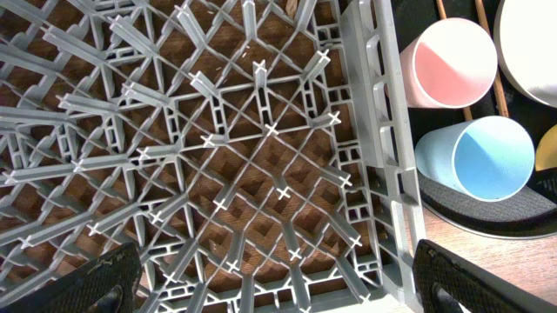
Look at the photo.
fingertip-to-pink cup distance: 10 inches
